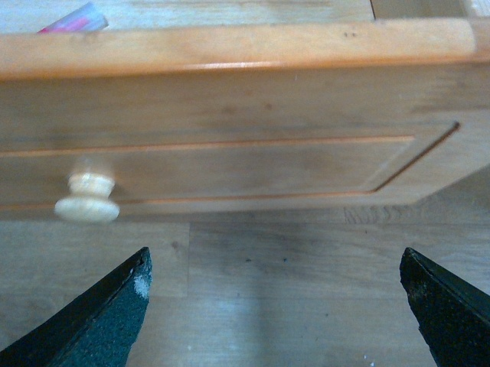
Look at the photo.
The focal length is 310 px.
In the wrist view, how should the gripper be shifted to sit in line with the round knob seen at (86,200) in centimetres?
7 to the left, 0 up
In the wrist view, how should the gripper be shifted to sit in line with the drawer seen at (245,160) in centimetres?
1 to the left, 2 up
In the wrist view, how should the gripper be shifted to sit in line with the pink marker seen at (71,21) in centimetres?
12 to the left, 6 up
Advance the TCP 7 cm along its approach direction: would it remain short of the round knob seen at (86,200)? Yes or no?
No
